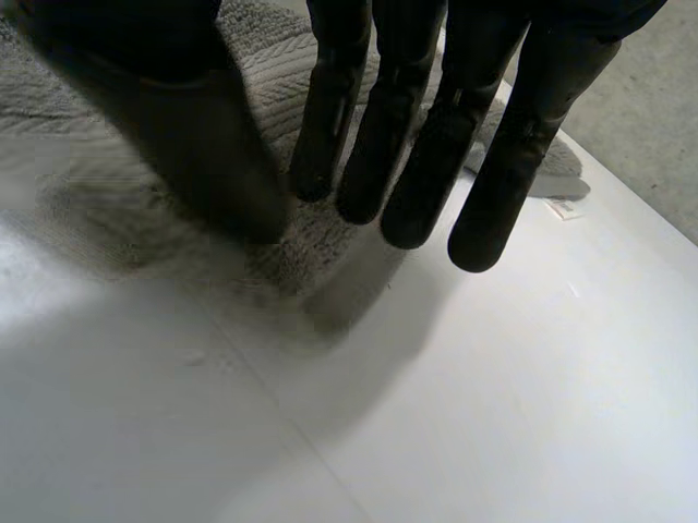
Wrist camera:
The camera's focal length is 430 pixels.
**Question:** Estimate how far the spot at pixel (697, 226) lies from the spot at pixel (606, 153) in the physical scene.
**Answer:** 128 mm

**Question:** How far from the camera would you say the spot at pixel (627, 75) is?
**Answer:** 477 mm

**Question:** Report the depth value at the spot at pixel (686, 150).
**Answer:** 468 mm

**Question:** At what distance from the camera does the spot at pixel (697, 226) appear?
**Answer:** 484 mm

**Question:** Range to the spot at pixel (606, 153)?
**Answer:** 512 mm

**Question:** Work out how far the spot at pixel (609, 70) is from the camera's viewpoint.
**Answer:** 485 mm

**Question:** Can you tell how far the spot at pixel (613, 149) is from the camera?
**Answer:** 507 mm

